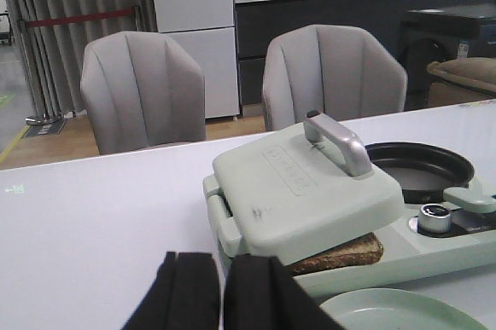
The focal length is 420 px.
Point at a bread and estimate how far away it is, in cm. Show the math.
Pixel: (361, 251)
Edges: (303, 274), (381, 244)
Span in pixels = sqrt((381 - 303)^2 + (274 - 244)^2) = 84 px
Real span: about 8.4 cm
Depth = focal length * real span / span in pixels = 420 * 8.4 / 84 = 42.0 cm
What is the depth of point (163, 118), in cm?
179.3
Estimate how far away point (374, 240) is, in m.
0.429
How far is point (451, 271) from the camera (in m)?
0.456
